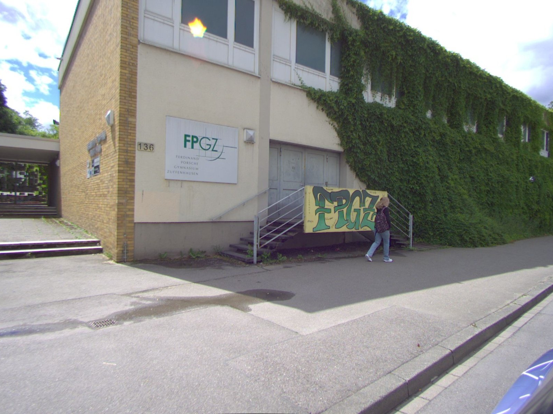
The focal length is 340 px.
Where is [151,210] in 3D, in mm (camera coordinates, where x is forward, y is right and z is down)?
(7807, -2895, 87)

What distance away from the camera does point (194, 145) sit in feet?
27.5

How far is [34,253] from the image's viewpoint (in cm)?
763

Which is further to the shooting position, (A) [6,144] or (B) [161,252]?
(A) [6,144]

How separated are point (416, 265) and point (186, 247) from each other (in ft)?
18.8

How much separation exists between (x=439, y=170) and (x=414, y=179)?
173cm

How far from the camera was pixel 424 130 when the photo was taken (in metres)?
14.5

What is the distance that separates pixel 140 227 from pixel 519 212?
21371 mm

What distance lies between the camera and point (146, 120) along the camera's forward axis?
7.70m

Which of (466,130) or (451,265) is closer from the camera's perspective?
(451,265)

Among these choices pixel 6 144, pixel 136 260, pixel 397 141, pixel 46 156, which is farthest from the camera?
pixel 46 156

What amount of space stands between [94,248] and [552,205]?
27.8 meters

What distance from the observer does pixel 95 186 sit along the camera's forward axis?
9.52m

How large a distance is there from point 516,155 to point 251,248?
1898 centimetres

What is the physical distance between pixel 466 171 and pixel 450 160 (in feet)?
4.49

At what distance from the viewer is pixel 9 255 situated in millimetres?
7351

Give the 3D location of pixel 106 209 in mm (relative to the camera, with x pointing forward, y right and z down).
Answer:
(8254, -4189, 72)

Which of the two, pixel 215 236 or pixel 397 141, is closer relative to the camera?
pixel 215 236

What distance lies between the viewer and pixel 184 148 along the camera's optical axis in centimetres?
822

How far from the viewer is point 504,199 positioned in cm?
1895

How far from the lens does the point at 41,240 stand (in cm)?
804

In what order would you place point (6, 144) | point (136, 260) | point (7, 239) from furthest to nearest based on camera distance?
1. point (6, 144)
2. point (7, 239)
3. point (136, 260)

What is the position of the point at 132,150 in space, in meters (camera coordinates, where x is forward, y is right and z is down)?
(7.48, -3.21, -1.22)
